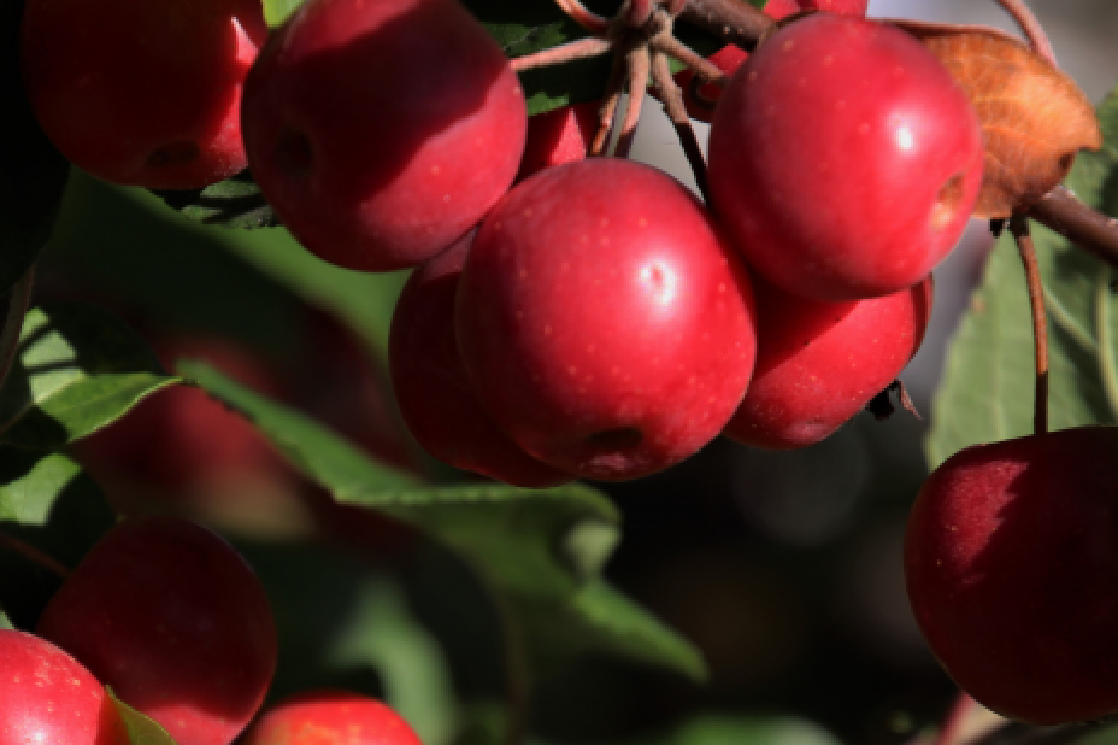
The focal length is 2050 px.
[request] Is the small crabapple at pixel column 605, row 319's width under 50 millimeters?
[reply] yes
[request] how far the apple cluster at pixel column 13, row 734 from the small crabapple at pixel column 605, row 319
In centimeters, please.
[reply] 6.0 centimeters
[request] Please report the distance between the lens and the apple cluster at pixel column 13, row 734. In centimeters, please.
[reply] 17.0 centimeters
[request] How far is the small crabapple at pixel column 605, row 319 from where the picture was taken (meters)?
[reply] 0.155 meters
